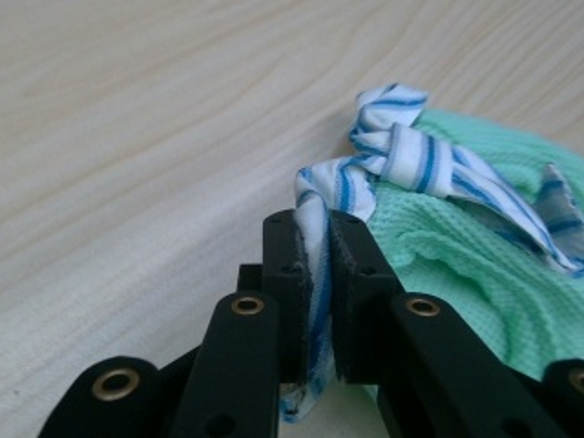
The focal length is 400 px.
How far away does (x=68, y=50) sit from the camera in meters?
0.18

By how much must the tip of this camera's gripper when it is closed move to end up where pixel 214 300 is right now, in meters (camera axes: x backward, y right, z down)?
(-0.025, -0.032, 0.021)

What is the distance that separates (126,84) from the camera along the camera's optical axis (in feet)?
0.58

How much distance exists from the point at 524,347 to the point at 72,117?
0.19 meters

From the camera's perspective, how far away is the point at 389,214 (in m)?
0.13

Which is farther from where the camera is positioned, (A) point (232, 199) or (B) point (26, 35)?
(B) point (26, 35)

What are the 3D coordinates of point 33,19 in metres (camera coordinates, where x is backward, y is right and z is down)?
(-0.184, -0.124, -0.096)

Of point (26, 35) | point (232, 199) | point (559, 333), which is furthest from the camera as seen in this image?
point (26, 35)

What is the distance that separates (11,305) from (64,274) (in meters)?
0.02

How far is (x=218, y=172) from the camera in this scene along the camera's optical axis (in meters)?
0.16

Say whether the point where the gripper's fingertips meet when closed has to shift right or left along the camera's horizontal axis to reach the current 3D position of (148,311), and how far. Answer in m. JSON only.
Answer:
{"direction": "left", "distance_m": 0.054}

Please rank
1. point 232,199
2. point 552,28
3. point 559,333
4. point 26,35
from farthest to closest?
point 552,28 → point 26,35 → point 232,199 → point 559,333

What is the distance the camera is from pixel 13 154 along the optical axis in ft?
0.49

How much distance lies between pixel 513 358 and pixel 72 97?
19.6 cm

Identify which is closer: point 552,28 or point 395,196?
point 395,196

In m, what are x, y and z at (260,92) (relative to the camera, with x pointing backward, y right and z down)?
(-0.188, -0.015, -0.060)

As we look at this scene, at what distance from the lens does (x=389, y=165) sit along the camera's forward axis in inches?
5.59

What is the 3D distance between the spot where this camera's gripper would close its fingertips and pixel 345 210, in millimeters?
23

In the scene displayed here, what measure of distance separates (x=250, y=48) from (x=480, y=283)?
0.499 ft

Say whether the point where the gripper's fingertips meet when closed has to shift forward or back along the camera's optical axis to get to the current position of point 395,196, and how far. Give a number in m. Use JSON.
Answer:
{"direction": "forward", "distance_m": 0.025}

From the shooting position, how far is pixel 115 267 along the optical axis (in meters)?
0.14

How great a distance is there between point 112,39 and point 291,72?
8.8cm

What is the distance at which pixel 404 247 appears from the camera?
139 mm

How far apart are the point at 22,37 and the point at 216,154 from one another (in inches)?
4.33

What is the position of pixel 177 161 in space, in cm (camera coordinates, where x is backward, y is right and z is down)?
(-16.2, -4.7, -2.4)

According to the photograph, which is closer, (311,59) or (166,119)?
(166,119)

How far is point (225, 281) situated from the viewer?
14.2 centimetres
